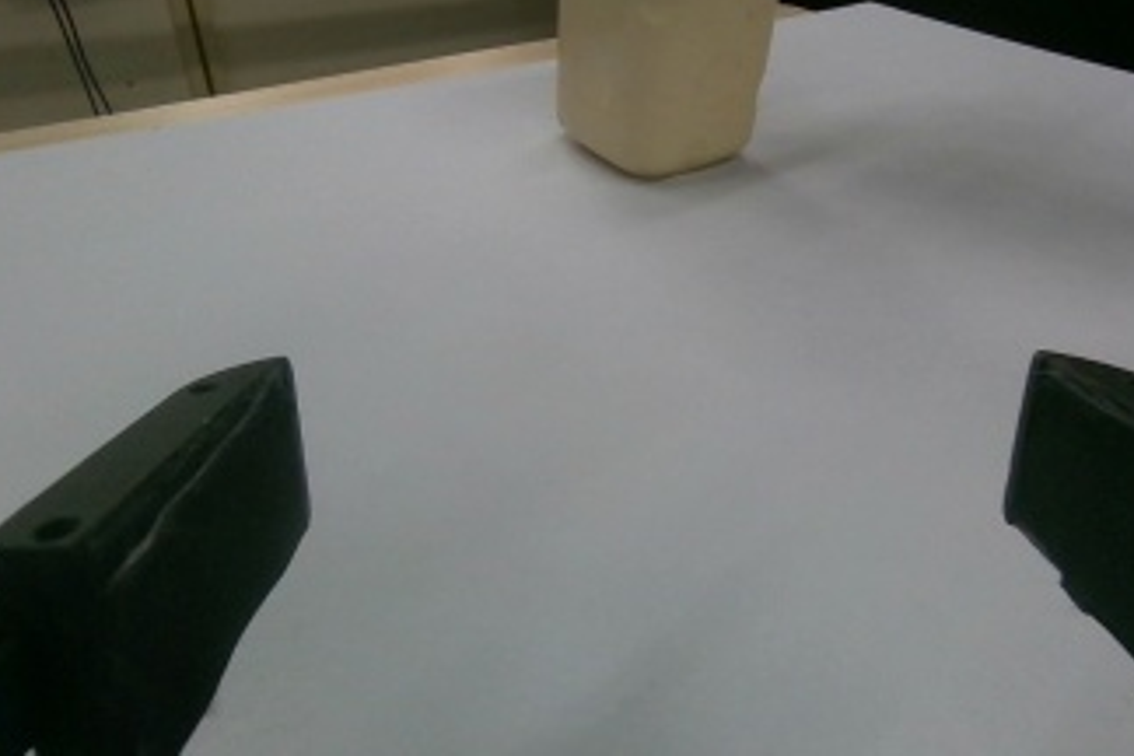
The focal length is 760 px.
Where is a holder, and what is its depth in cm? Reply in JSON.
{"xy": [673, 36], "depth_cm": 31.6}
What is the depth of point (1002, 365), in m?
0.263
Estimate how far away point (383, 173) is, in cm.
35.8
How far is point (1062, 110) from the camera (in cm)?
47.5
